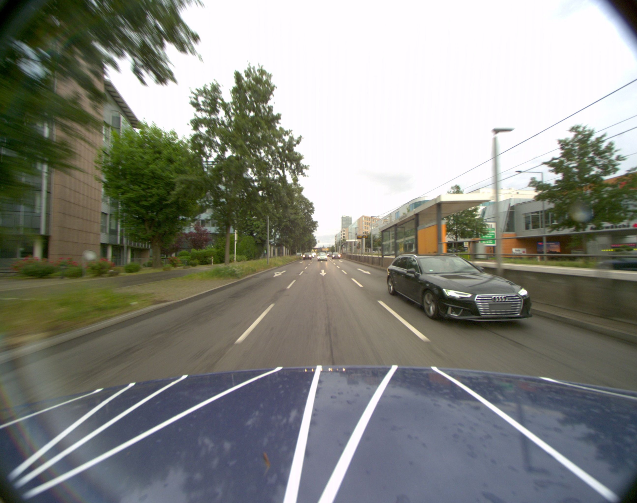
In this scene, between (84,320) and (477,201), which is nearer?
(84,320)

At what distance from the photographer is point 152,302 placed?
7576mm

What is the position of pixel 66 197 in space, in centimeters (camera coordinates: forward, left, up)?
(1983, 2248, 505)

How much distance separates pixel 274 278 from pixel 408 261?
968 cm

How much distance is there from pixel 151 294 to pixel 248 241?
3163 centimetres

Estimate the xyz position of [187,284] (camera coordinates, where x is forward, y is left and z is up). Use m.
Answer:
(11.50, 6.78, -1.57)

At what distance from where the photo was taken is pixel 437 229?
34.2ft

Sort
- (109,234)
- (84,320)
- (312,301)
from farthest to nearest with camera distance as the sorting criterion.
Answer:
(109,234)
(312,301)
(84,320)

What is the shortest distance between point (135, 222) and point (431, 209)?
71.6 feet

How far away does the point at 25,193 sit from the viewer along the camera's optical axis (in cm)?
422

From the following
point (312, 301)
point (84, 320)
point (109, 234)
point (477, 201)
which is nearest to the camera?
point (84, 320)

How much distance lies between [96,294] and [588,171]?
3640cm

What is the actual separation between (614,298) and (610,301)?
10 centimetres

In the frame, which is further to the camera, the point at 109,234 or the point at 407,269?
the point at 109,234

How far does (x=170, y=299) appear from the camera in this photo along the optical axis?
27.3ft

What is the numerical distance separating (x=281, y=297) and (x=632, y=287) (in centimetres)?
855

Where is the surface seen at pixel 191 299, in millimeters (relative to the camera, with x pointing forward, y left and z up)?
(8378, 4810, -1700)

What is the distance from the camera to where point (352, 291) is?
9.27 metres

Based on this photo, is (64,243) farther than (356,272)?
Yes

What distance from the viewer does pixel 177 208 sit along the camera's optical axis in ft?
62.8

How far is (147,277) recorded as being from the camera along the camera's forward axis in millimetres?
13849

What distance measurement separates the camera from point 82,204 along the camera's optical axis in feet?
71.8

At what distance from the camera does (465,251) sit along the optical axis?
63.4 m
